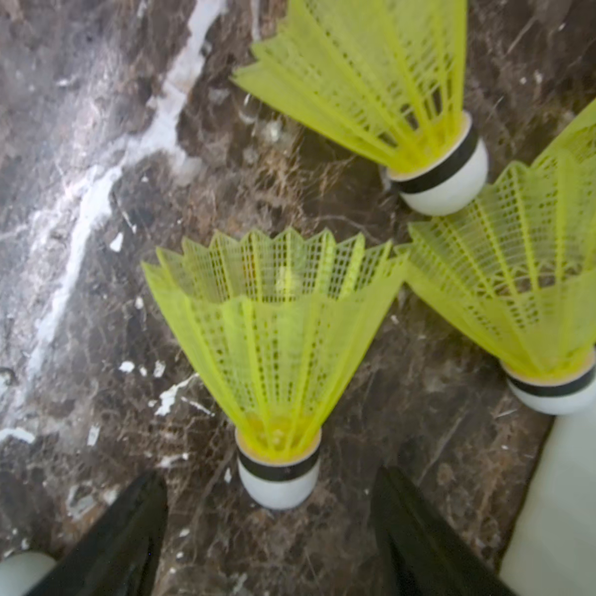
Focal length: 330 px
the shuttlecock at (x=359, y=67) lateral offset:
right 1.9 centimetres
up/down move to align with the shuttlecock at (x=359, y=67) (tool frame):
up 9.7 centimetres
